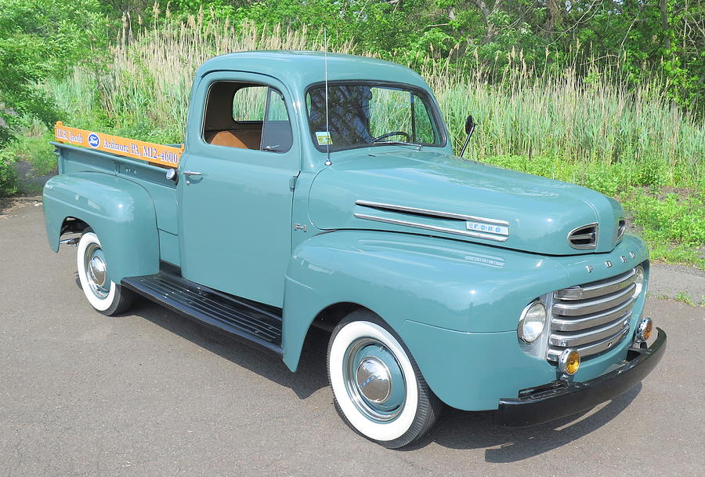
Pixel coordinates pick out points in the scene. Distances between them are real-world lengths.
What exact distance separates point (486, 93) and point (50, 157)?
7.40 m

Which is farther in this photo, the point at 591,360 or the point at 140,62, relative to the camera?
the point at 140,62

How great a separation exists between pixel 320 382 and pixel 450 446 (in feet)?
3.32

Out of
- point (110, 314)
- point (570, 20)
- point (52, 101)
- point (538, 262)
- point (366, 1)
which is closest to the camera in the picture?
point (538, 262)

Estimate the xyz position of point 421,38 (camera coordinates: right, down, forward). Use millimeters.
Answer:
(1709, -4935, 16359)

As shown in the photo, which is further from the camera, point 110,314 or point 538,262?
point 110,314

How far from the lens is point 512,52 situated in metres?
10.3

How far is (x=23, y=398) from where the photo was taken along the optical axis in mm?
3820

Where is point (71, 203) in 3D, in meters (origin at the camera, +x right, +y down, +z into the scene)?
(-2.17, -0.27, 5.12)

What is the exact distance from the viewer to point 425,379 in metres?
2.98

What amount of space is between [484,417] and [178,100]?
8.77 m

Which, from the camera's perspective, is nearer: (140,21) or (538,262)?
(538,262)

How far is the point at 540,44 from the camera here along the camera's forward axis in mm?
15062

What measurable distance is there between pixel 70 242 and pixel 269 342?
262 cm

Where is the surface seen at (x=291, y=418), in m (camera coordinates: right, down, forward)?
(-0.34, 0.98, 3.63)

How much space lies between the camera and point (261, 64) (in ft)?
13.5

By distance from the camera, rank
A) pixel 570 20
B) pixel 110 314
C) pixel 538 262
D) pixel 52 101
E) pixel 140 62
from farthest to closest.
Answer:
pixel 570 20
pixel 140 62
pixel 52 101
pixel 110 314
pixel 538 262

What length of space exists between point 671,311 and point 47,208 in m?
5.09

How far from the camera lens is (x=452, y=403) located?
2.91 metres

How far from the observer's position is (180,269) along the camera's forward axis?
4.78m

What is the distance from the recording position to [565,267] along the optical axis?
3041 mm

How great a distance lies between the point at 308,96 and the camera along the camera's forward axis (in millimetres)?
3936

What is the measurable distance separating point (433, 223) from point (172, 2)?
67.8 feet
